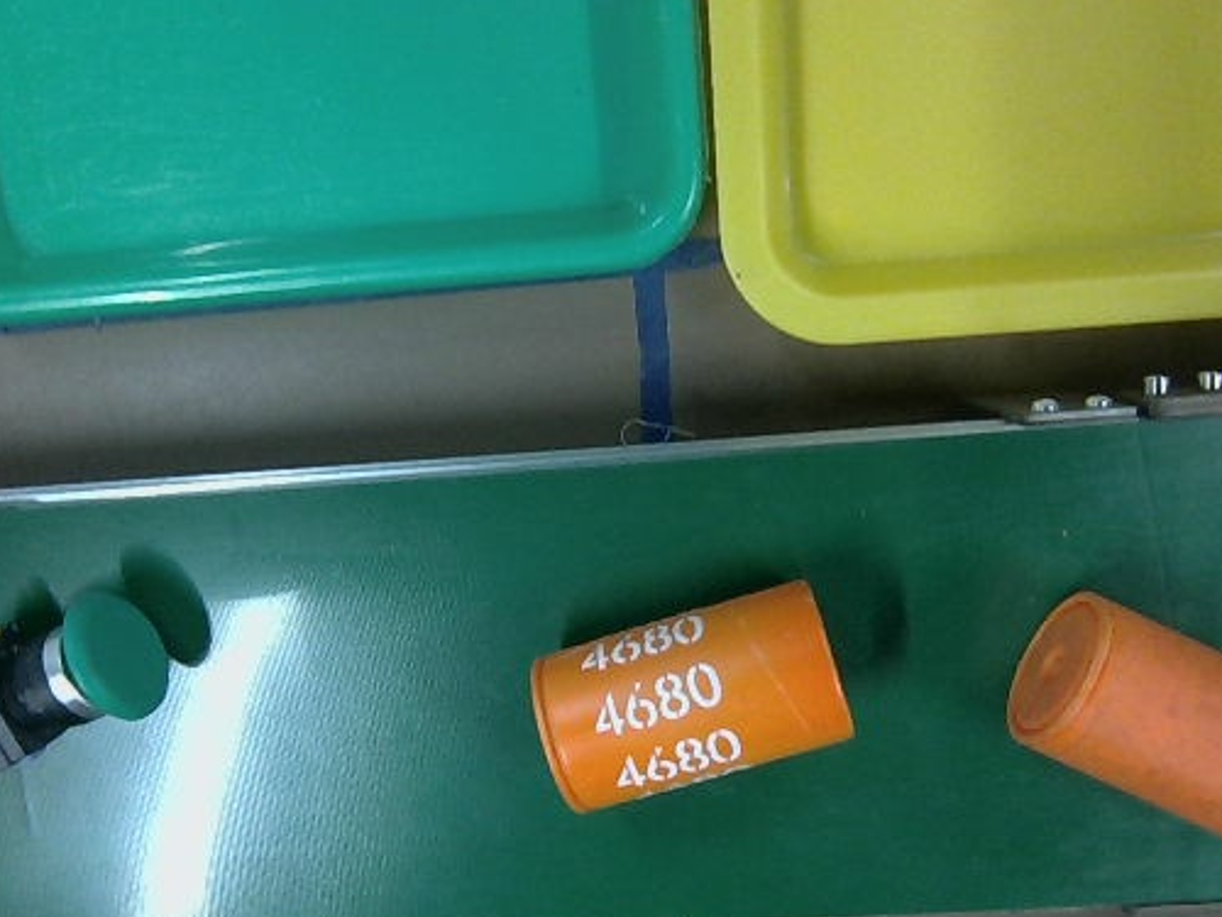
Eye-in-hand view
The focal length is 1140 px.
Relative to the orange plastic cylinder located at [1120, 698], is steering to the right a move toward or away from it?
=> toward
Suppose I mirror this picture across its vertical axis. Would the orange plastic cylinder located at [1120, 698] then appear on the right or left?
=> left
